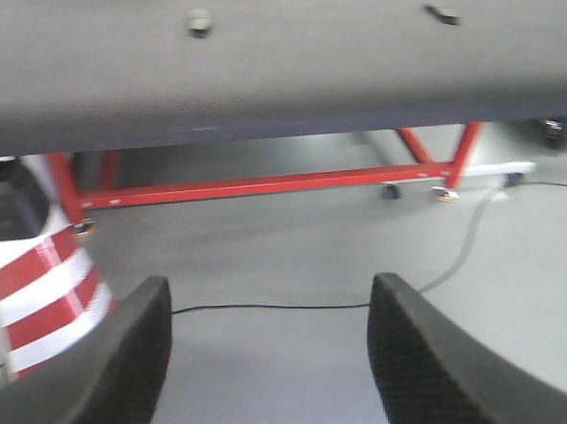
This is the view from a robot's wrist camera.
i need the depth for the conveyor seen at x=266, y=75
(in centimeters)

71.6 centimeters

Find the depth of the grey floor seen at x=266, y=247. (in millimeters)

1514 millimeters

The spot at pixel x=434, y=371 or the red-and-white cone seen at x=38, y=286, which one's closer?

the spot at pixel x=434, y=371

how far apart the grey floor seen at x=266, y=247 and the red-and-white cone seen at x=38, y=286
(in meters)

0.764 meters

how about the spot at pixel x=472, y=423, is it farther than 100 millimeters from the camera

no

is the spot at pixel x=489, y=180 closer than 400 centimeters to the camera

yes

